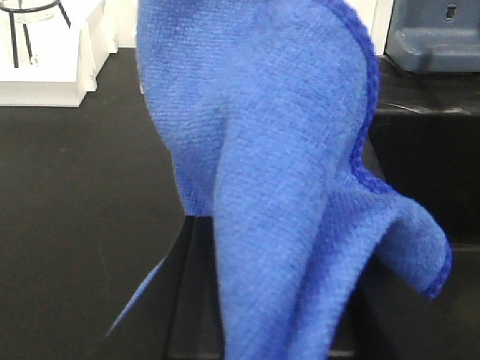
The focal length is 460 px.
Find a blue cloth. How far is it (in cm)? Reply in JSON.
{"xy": [258, 65], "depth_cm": 9.8}
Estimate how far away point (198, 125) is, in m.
0.103
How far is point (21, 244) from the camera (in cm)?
43.8
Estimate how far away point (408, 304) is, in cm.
7.8
